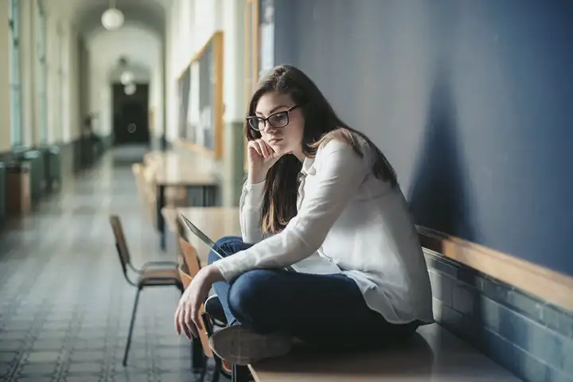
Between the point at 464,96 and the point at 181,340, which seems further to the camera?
the point at 181,340

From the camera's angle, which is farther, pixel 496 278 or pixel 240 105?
pixel 240 105

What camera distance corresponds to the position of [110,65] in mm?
32938

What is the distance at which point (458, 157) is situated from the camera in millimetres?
2217

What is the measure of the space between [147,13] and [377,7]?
17.3 metres

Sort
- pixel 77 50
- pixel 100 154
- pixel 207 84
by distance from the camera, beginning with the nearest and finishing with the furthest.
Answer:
pixel 207 84 → pixel 77 50 → pixel 100 154

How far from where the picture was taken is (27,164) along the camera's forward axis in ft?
36.5

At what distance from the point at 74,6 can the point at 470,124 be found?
17.7m

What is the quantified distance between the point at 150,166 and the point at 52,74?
25.2 ft

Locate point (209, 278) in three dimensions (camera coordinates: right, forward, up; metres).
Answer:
(-0.19, 1.97, -0.22)

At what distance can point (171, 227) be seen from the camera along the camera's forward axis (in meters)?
5.90

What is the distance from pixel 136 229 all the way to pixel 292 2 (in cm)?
545

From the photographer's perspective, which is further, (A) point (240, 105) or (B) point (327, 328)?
(A) point (240, 105)

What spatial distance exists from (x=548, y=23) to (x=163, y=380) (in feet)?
8.81

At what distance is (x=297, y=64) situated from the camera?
4.36 meters

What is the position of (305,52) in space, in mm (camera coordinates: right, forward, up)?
(102, 4148, 727)

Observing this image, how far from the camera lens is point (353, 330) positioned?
78.0 inches

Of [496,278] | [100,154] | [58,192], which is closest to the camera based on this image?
[496,278]

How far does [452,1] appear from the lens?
7.33ft

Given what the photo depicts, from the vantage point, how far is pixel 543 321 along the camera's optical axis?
176 centimetres

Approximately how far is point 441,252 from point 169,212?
3.73 m

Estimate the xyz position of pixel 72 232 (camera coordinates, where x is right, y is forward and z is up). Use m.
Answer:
(-2.42, 8.96, -0.47)

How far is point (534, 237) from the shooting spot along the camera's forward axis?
5.92 feet
